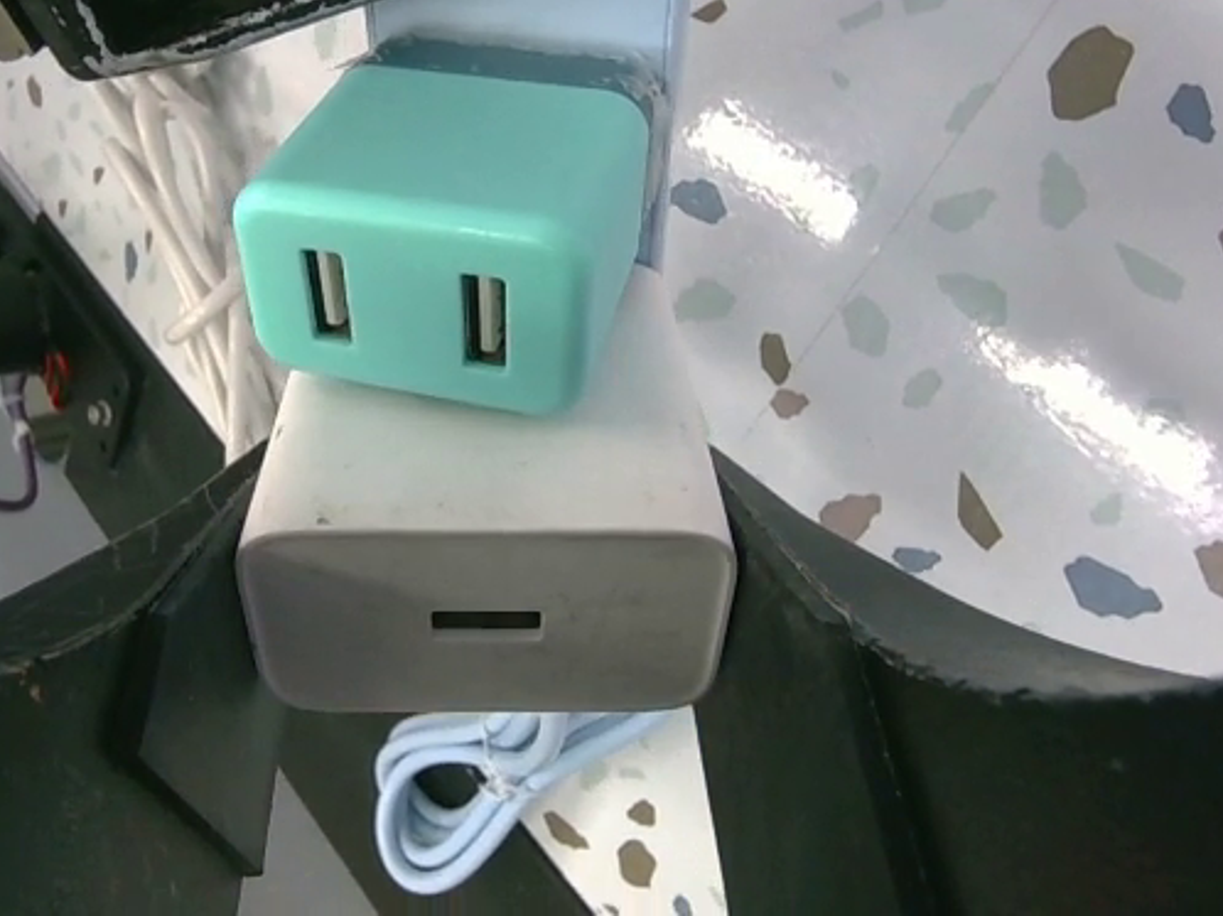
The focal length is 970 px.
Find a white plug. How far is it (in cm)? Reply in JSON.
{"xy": [445, 558], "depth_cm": 10.1}
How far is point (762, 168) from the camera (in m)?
0.251
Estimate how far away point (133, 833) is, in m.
0.075
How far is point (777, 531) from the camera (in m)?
0.102
